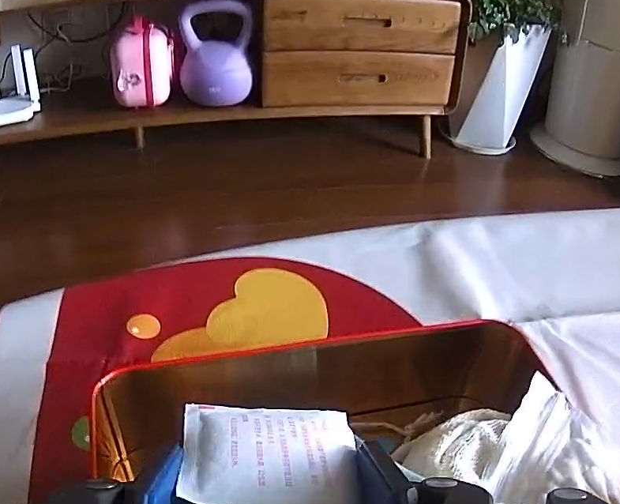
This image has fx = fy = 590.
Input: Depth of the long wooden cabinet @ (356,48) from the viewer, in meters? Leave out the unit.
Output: 1.4
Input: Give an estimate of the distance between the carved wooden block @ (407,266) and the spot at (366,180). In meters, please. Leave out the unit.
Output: Not in view.
